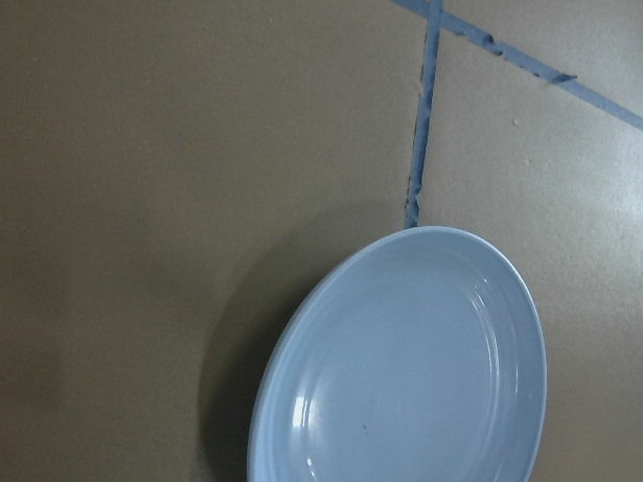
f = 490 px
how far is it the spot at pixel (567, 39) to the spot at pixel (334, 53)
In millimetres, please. Estimated: 202 millimetres.
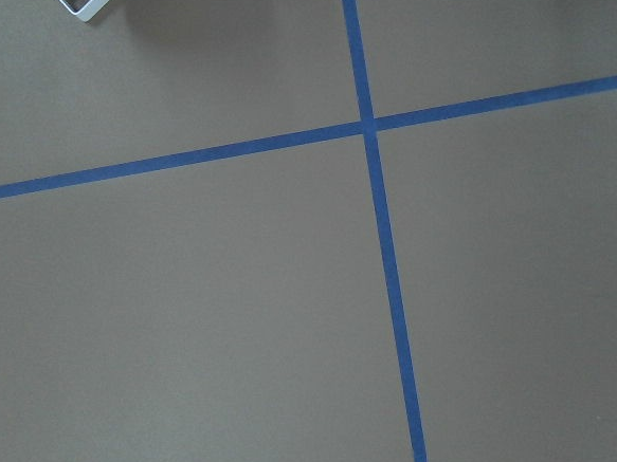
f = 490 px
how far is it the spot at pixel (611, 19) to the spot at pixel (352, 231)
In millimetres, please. Estimated: 241 millimetres.
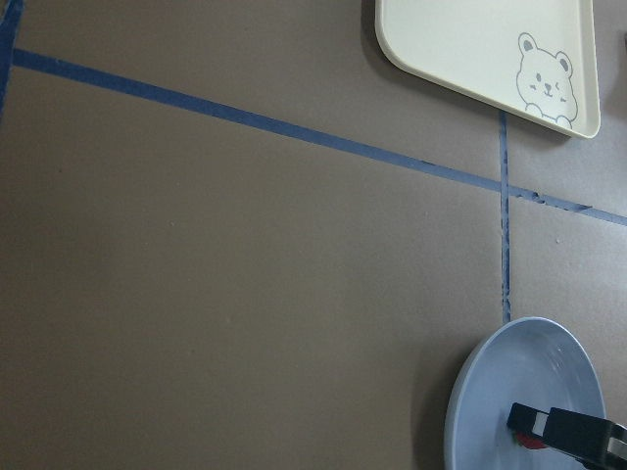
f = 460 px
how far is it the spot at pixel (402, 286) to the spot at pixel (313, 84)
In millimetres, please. Estimated: 168 millimetres.
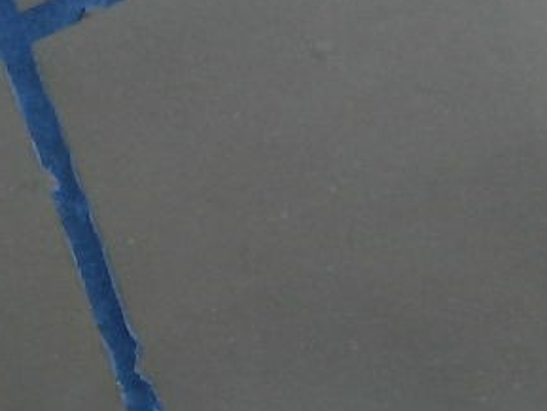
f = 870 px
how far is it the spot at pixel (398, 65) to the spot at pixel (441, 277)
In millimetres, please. Estimated: 56 millimetres.
